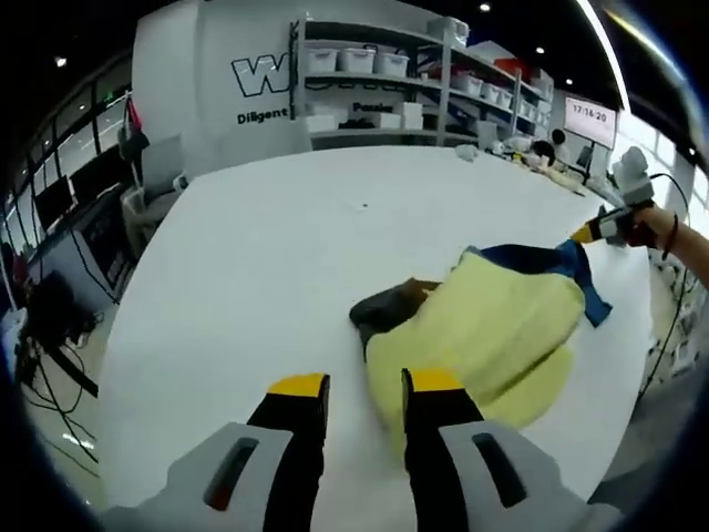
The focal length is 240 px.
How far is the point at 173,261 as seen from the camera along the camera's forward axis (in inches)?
12.55

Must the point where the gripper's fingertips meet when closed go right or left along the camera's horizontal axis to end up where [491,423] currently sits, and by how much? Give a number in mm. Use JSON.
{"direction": "right", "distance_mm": 44}

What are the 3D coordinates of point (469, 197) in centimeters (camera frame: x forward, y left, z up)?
(53.1, -27.6, 17.2)

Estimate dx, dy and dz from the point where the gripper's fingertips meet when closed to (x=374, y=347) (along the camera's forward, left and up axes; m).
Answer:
(0.058, -0.015, -0.015)

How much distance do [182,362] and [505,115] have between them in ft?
14.338

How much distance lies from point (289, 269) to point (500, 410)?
290 millimetres

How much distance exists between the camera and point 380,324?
0.753 ft

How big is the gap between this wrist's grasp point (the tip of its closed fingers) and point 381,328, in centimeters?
10.8

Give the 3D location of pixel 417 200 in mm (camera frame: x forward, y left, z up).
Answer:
(494, -126, 146)

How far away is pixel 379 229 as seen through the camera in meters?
0.388

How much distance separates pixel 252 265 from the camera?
0.312 metres

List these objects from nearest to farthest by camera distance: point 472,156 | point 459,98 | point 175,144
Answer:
1. point 472,156
2. point 175,144
3. point 459,98

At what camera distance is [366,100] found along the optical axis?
7.357 ft

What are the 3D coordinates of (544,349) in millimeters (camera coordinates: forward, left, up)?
(146, -158, -72)

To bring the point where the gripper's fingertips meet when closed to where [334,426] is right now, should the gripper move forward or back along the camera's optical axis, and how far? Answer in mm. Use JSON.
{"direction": "forward", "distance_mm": 34}

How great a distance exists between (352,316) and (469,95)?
3002 millimetres

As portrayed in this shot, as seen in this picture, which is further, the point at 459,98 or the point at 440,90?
the point at 459,98

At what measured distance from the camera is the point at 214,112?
1624 millimetres

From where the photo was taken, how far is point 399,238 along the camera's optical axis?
14.50 inches

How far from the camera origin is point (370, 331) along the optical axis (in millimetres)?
221

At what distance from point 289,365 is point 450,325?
0.493 ft

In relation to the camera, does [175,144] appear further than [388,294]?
Yes

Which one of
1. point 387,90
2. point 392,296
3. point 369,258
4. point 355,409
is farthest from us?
point 387,90

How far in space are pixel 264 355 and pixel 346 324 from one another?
91 mm

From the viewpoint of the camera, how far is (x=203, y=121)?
1.594 m

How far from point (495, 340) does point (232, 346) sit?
0.252 meters

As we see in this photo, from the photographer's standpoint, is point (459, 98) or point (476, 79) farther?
point (459, 98)
